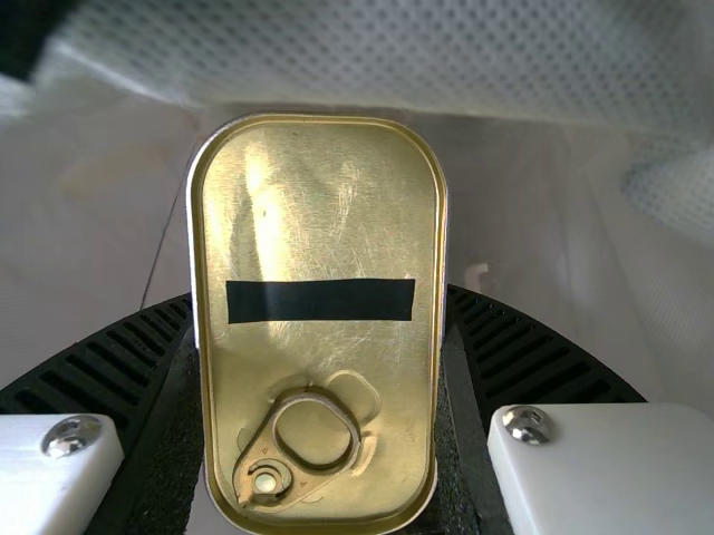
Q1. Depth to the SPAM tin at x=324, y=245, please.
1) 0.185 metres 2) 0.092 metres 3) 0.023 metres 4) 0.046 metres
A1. 2) 0.092 metres

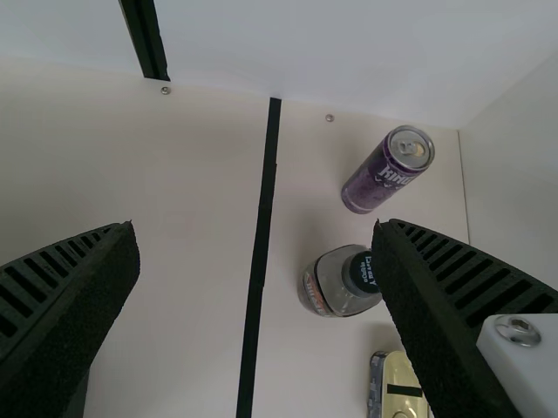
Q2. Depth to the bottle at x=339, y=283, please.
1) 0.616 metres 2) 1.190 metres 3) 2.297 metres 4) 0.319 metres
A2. 4) 0.319 metres

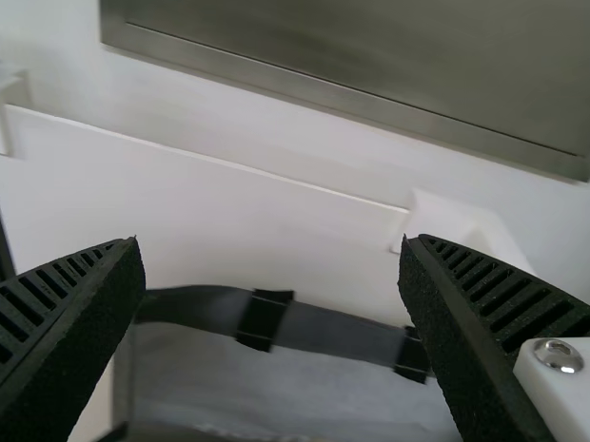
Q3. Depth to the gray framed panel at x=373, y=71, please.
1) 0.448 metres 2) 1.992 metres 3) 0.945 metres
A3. 1) 0.448 metres

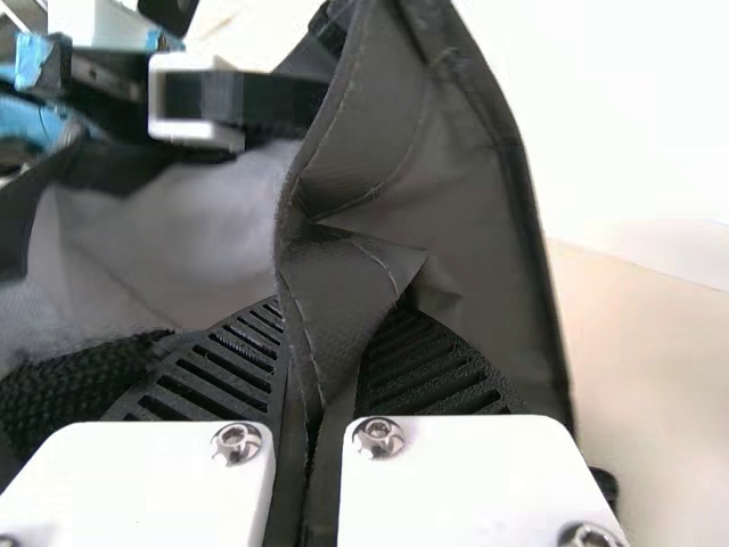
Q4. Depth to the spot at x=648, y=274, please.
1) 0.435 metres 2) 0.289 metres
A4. 1) 0.435 metres

